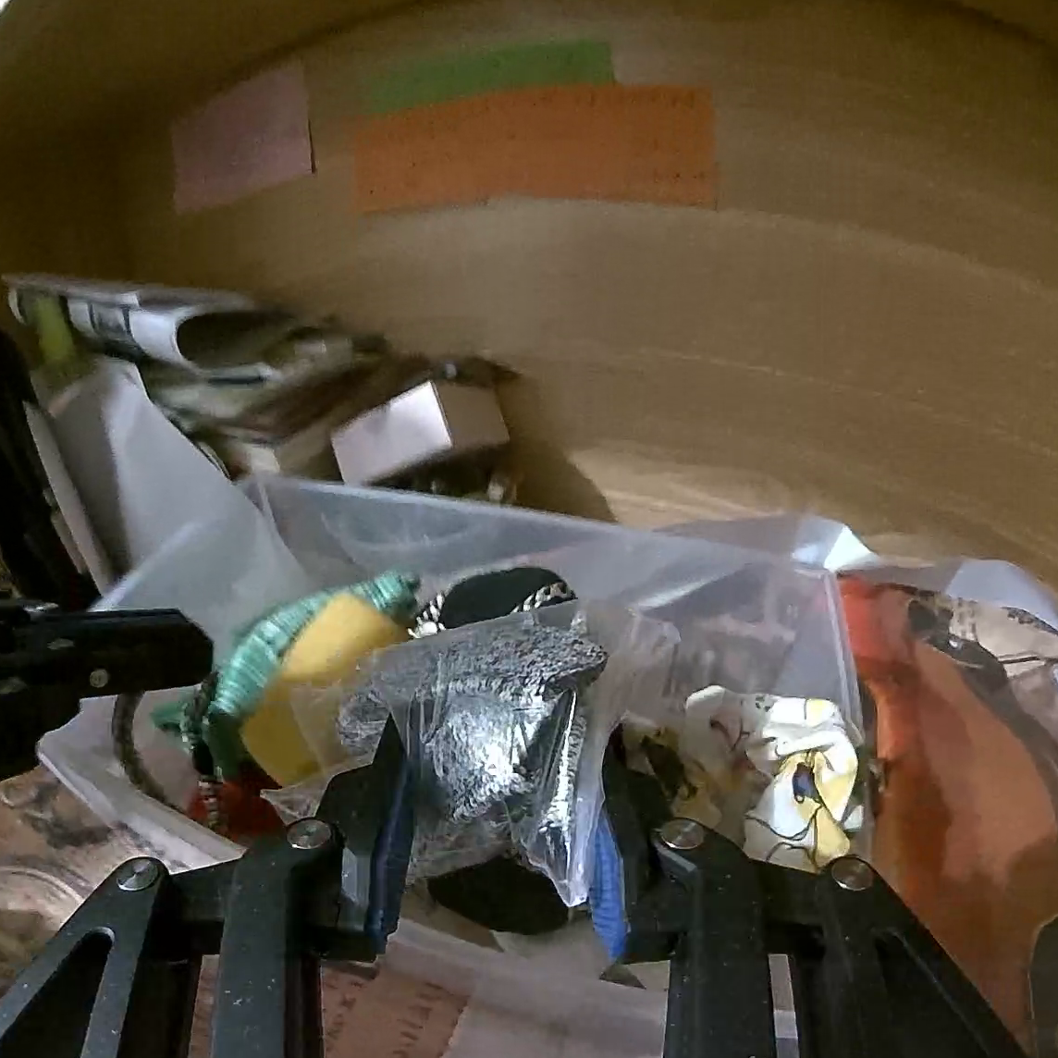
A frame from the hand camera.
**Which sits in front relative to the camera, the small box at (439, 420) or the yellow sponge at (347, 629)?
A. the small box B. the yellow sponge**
B. the yellow sponge

